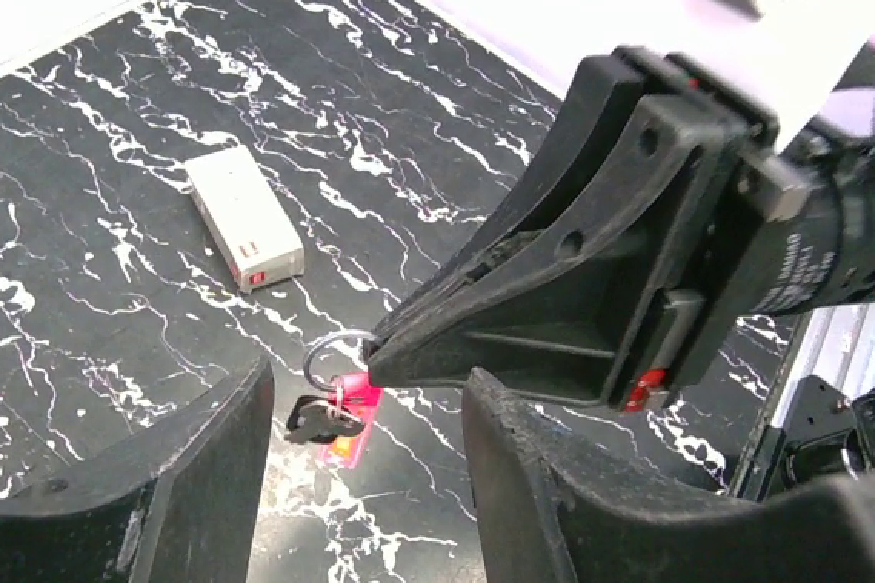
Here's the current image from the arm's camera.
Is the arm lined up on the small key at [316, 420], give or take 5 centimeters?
no
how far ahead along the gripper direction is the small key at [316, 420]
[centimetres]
3.2
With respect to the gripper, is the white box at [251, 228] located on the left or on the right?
left
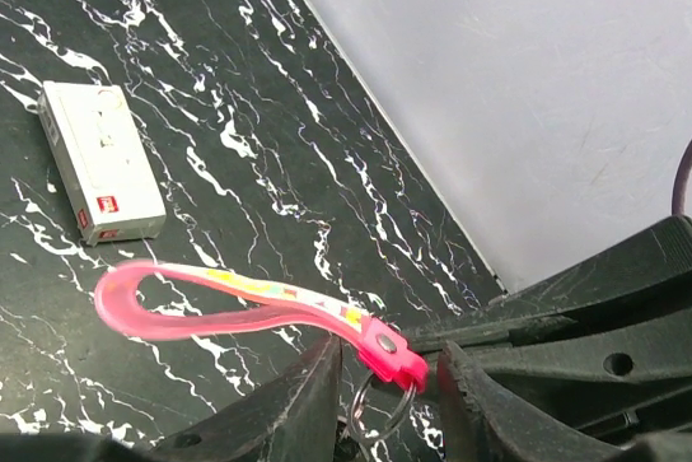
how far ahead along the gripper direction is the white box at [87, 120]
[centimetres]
24.0
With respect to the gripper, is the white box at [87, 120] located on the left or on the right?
left
